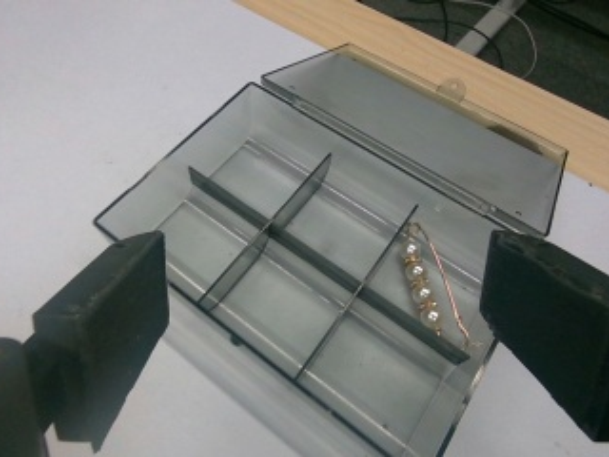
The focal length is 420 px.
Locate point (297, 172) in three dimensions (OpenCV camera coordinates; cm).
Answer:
(-0.4, -3.6, 26.8)

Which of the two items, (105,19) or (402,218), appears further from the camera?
(105,19)

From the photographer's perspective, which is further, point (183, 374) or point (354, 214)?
point (354, 214)

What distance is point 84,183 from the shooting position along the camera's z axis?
0.255m

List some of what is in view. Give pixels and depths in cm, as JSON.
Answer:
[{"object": "plastic box", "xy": [303, 258], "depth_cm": 23.7}]

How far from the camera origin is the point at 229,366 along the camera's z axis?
209 mm

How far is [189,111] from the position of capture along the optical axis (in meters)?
0.290

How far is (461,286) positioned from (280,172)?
128 millimetres

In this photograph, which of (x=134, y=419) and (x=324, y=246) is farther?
(x=324, y=246)

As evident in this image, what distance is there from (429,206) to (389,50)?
7.60 inches

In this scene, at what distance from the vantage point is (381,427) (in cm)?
19.9

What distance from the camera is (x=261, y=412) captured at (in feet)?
0.655

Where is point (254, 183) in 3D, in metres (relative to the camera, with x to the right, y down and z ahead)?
(-0.032, -0.028, 0.262)

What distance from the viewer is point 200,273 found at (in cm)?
23.1

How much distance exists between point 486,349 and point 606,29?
5.549 ft

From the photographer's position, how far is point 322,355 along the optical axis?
8.41 inches

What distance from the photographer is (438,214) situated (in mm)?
235

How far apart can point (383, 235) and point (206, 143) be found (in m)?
0.117
